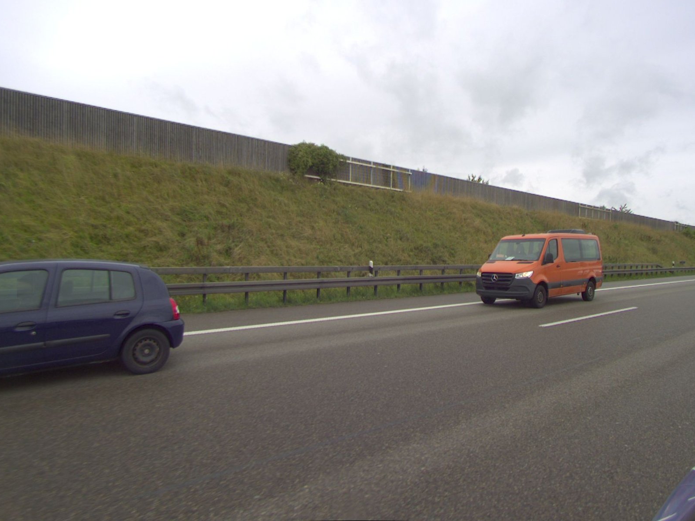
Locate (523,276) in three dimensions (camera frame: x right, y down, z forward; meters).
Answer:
(5.27, 0.47, 12.76)

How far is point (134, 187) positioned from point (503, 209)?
3134 centimetres

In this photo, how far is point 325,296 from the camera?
15.0 meters

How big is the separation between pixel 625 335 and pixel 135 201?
725 inches

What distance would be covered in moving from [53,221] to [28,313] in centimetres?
1329

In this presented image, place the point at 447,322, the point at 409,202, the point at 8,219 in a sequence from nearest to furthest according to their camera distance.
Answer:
the point at 447,322 → the point at 8,219 → the point at 409,202

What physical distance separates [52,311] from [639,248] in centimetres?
5808

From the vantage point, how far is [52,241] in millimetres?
15040

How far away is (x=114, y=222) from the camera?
1729cm

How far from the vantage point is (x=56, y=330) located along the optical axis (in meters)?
4.94

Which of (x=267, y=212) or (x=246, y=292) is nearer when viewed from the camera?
(x=246, y=292)

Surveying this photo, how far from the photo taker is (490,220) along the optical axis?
3490 cm

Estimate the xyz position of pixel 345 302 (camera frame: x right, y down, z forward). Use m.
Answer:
(-0.05, 1.32, 14.09)

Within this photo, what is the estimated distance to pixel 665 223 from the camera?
75.6 metres

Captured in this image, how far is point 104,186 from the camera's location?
1885 centimetres

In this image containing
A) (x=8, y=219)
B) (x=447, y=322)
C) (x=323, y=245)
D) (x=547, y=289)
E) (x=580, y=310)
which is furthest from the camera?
(x=323, y=245)

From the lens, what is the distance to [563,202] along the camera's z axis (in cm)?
5154

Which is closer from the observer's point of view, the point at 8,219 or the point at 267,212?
the point at 8,219

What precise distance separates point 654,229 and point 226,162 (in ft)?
227

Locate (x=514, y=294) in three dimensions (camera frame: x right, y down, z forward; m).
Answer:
(5.00, 0.97, 12.75)

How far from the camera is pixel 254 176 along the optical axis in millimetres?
24957

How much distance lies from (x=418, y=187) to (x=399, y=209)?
6.87 meters

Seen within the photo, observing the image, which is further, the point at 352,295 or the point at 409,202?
the point at 409,202
